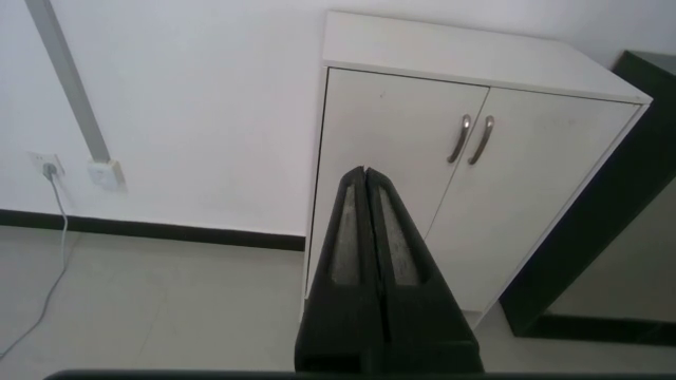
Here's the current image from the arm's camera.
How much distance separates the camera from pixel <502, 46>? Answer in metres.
0.716 metres.
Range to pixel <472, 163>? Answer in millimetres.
669 millimetres.
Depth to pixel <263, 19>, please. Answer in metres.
0.797 metres.
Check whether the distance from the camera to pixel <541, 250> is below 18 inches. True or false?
False.
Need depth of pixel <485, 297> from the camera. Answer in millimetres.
1001 millimetres.
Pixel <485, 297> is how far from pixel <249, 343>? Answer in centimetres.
71.8 centimetres.
